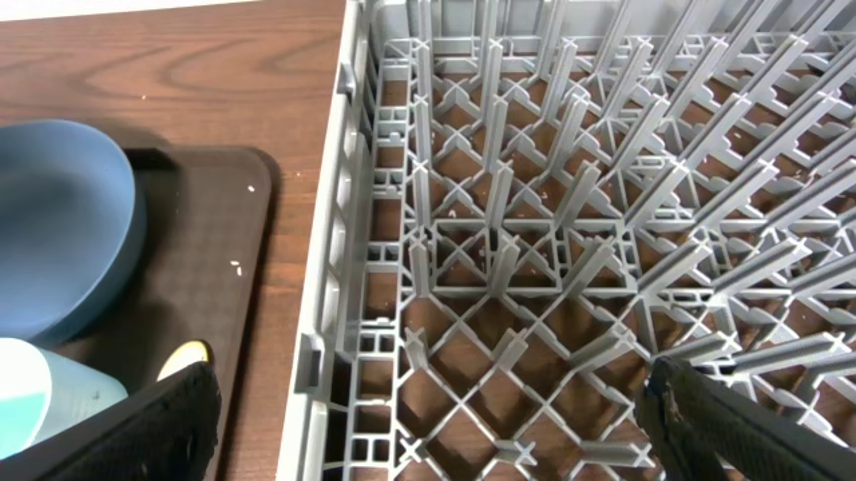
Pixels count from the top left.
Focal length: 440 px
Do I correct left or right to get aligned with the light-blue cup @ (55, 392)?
left
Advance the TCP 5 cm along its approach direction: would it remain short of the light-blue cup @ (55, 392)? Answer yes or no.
yes
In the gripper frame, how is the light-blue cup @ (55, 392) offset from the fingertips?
left: 19.7 cm, down: 9.8 cm, forward: 10.1 cm
